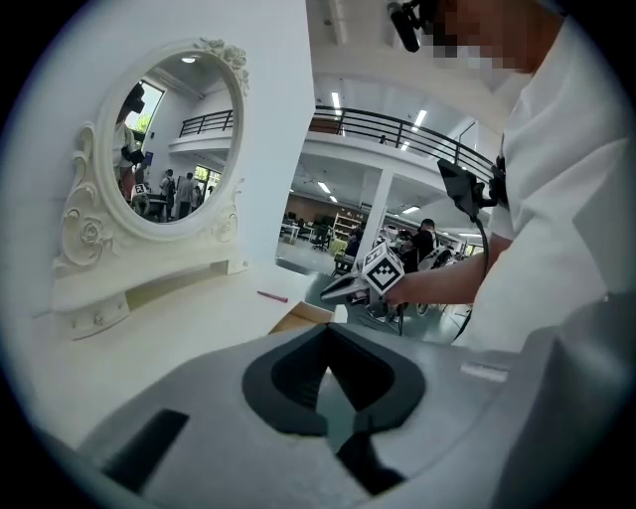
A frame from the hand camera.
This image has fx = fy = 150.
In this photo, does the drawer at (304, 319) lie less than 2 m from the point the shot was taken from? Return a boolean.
true
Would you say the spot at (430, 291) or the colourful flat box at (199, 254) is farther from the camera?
not found
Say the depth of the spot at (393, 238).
roughly 2.91 m
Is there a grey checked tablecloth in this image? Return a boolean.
false
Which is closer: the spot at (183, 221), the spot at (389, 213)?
the spot at (183, 221)
